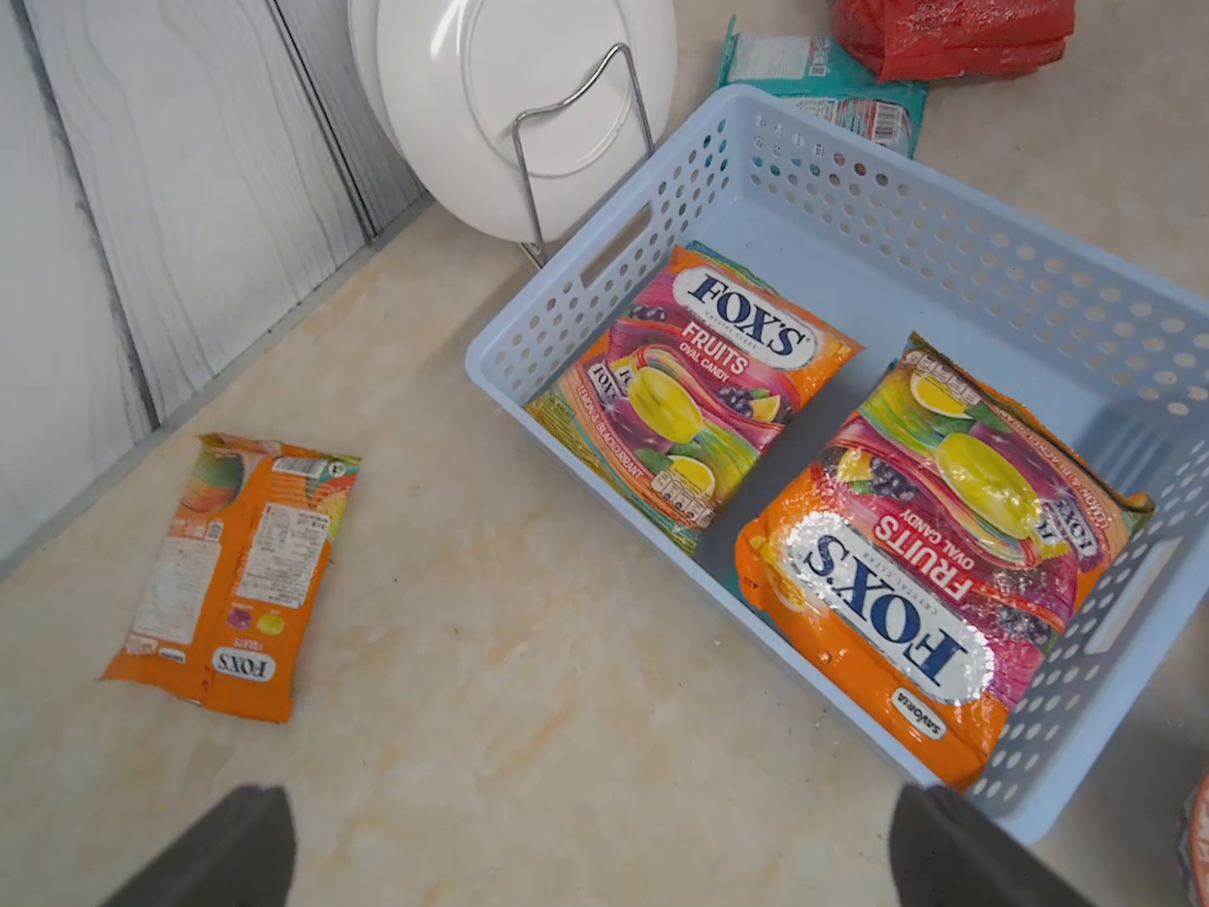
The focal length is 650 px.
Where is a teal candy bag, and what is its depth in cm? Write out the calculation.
Location: (804, 70)
Edge pixels: (724, 43), (922, 117)
Apparent size = √((922 - 724)² + (117 - 43)²) = 211 px
Physical size ≈ 15.8 cm
Distance = focal length · physical size / apparent size = 650 · 15.8 / 211 = 48.7 cm
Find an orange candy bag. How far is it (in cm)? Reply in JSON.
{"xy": [222, 616], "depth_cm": 41.2}
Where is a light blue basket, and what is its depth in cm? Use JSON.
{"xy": [1186, 397], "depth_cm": 33.3}
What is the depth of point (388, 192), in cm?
54.1
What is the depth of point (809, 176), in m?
0.41
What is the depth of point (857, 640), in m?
0.30
